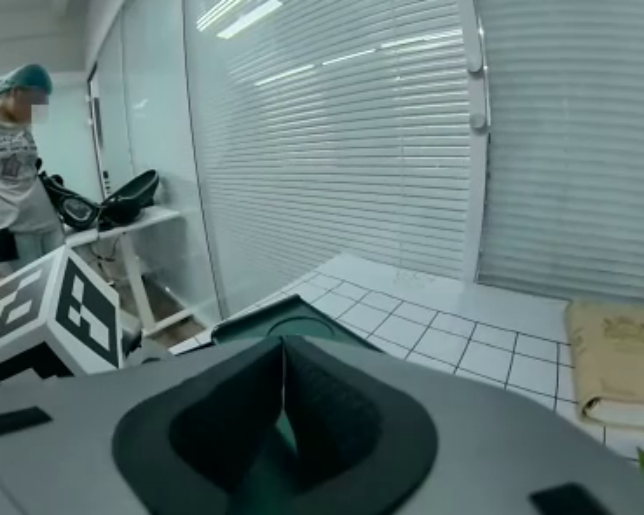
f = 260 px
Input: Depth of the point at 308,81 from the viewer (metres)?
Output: It's about 0.594m away.
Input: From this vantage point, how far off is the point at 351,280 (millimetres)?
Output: Its depth is about 576mm.
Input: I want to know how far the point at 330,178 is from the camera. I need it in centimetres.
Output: Estimated at 66.9cm.
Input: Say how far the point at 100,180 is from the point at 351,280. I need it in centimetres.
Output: Straight line: 390.2cm.
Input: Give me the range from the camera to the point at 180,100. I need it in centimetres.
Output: Close to 97.6cm.
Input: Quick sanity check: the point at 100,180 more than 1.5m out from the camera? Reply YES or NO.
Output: YES
